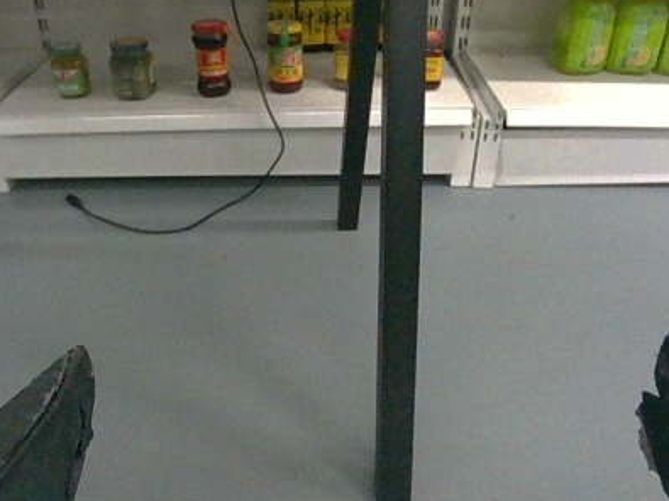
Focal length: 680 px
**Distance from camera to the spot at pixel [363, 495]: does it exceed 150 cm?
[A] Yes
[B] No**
[B] No

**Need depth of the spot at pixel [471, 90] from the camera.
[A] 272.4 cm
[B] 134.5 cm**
[B] 134.5 cm

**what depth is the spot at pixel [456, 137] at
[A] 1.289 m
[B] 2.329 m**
[A] 1.289 m

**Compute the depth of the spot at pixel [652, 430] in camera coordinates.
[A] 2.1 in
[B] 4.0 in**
[B] 4.0 in

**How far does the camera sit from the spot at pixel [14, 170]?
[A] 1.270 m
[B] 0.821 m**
[A] 1.270 m

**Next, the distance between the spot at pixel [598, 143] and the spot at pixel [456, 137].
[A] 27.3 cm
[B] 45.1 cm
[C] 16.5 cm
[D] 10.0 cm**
[A] 27.3 cm

